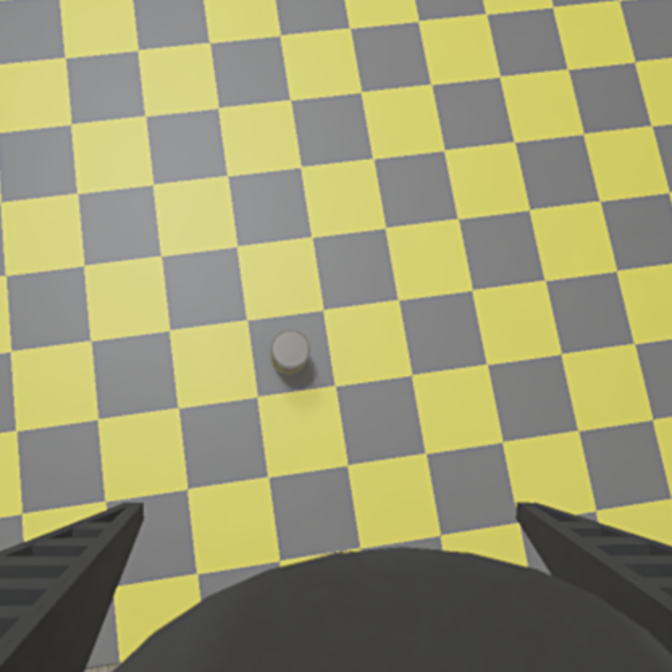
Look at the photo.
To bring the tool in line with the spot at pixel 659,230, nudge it right.
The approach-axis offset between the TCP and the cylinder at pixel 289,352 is 26.3cm.
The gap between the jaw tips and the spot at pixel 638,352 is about 39.7cm.
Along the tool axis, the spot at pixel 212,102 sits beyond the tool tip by 35.9cm.
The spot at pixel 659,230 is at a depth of 46.8cm.
